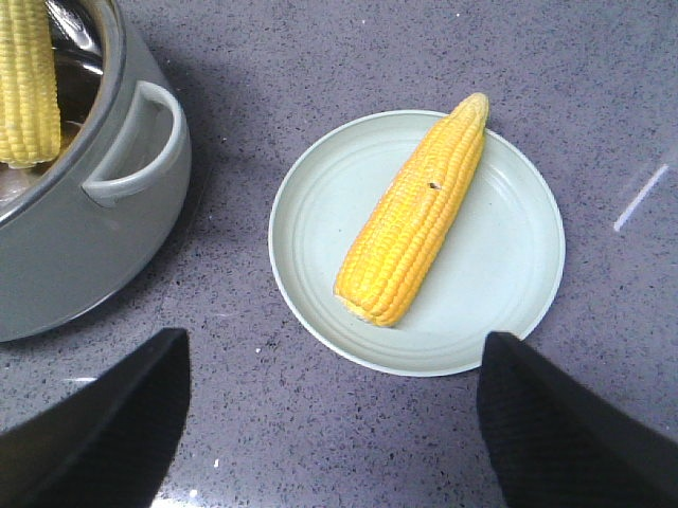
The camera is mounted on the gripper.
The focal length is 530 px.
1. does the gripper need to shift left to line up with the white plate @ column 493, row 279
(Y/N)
N
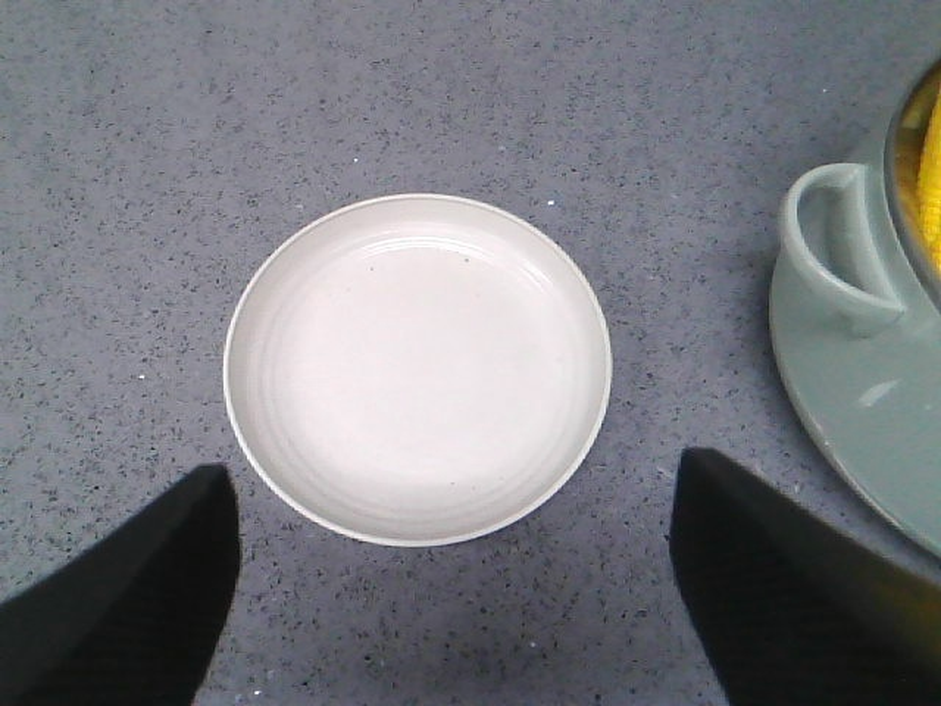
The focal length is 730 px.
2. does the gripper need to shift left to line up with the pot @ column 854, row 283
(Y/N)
N
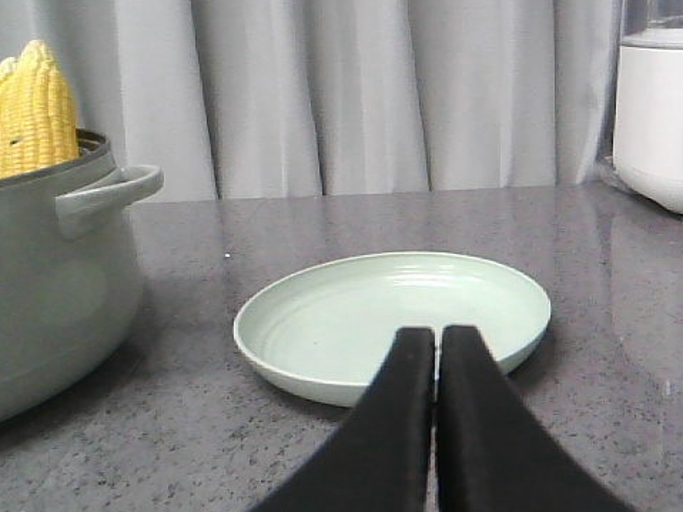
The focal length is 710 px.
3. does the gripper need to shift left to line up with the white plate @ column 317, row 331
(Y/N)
Y
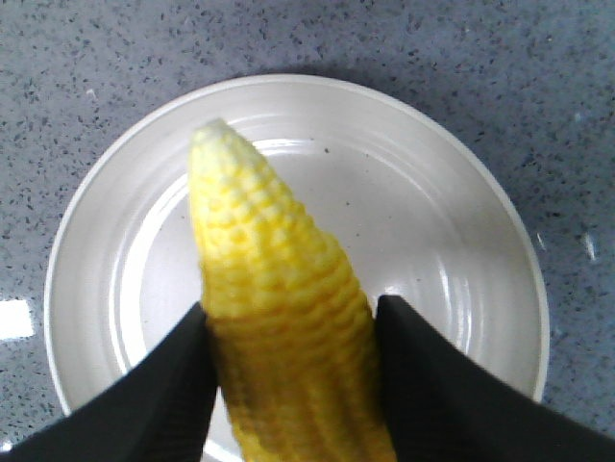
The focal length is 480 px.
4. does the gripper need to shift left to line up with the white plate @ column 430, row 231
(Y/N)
N
